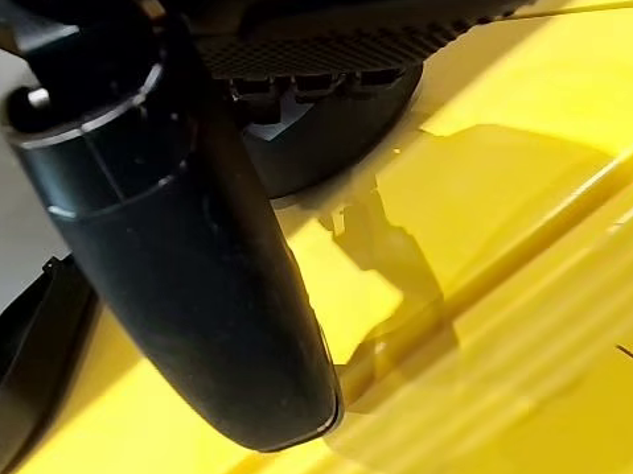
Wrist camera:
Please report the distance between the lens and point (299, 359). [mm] 73 mm
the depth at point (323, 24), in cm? 6 cm
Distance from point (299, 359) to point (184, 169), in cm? 4 cm
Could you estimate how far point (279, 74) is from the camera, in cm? 8 cm
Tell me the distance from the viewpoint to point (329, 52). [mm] 67 mm
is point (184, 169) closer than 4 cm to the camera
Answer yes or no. no
